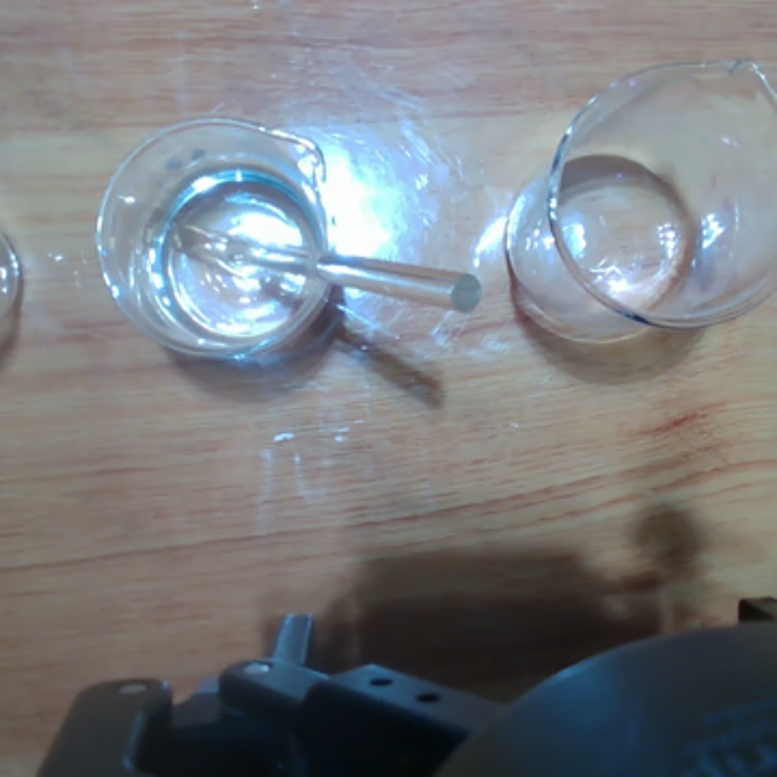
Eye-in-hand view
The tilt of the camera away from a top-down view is 5 deg.
